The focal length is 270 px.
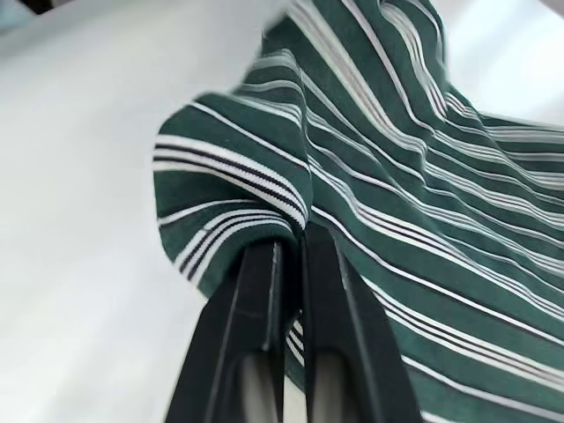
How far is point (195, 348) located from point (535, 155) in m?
0.31

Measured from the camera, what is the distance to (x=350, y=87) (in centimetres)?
16.7

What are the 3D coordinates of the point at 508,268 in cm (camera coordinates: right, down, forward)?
(13.8, 2.7, 16.4)

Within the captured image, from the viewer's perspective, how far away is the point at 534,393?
131 mm

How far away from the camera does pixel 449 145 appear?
0.716 feet

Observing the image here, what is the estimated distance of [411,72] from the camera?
17.3cm

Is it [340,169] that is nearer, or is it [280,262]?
[280,262]

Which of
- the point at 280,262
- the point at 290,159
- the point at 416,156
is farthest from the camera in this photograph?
the point at 416,156

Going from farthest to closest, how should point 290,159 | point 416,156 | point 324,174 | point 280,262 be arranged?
point 416,156
point 324,174
point 290,159
point 280,262

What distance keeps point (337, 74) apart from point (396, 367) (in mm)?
163

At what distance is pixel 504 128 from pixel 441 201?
12.9cm

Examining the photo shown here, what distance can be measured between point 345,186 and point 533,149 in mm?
212

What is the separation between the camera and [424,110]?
0.20m

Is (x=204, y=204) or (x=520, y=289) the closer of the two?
(x=204, y=204)

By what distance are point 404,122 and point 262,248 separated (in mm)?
168

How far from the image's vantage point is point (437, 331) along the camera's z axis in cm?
13.2

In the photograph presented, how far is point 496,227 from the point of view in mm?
192

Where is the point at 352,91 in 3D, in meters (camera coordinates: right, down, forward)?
(0.043, -0.083, 0.167)

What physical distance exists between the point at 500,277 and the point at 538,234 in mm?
77

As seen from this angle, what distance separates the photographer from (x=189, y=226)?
8.1 cm

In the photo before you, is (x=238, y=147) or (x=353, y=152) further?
(x=353, y=152)

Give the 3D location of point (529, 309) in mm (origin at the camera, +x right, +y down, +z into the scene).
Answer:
(138, 48, 150)

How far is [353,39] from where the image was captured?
152mm
